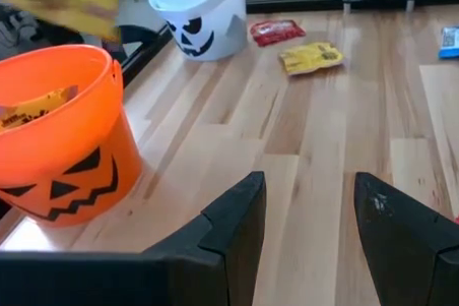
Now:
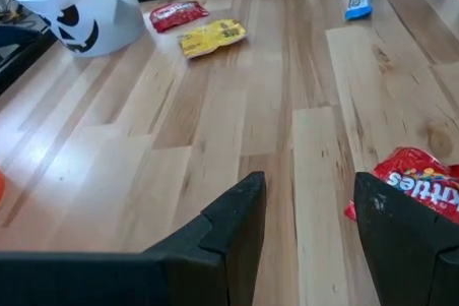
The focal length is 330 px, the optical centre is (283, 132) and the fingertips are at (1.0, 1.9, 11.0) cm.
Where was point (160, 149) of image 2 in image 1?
[271, 154]
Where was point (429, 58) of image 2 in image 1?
out of view
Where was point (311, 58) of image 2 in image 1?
[405, 90]
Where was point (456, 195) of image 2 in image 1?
out of view
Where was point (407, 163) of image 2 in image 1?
out of view
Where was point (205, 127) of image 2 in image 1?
[310, 141]
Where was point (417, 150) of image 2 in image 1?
out of view
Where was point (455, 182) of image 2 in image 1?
out of view
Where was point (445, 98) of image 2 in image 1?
out of view
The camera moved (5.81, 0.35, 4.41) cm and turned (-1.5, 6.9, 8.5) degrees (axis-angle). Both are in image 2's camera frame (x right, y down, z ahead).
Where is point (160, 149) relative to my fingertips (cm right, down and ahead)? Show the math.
Same point in image 1: (271, 154)
Lens distortion: small
Corrected for the turn = (271, 154) rotated by (1.5, -6.9, -8.5) degrees = (234, 150)
Shift in x = 234 − 160 = 74 px
Pixels from centre = 234 − 283 = -49 px
Depth = (focal length × move right − pixels from centre × move ahead) ÷ shift = (330 × 5.81 − (-49) × 4.41) ÷ 74 = (1917.3 − (-216.09)) ÷ 74 = 2133.39 ÷ 74 = 28.8 cm
Right of the camera = (x − centre x) × depth ÷ focal length = (160 − 283) × 28.8 ÷ 330 = -10.7 cm
Down from the camera = (y − centre y) × depth ÷ focal length = (149 − 132) × 28.8 ÷ 330 = 1.5 cm
From the fingertips = (right, down, depth) − fingertips = (-10.7, 1.5, 28.8) − (1.0, 1.9, 11.0) = (-11.7, -0.4, 17.8) cm
Between the fingers? no
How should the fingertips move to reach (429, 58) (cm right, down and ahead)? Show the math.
Same point in image 1: out of view, so can't triangulate
Depth ≈ 32.5 cm
Right of the camera = (x − centre x) × depth ÷ focal length = (429 − 283) × 32.5 ÷ 330 = 14.4 cm
Down from the camera = (y − centre y) × depth ÷ focal length = (58 − 132) × 32.5 ÷ 330 = -7.3 cm
From the fingertips = (right, down, depth) − fingertips = (14.4, -7.3, 32.5) − (1.0, 1.9, 11.0) = (13.4, -9.2, 21.5) cm
Between the fingers? no
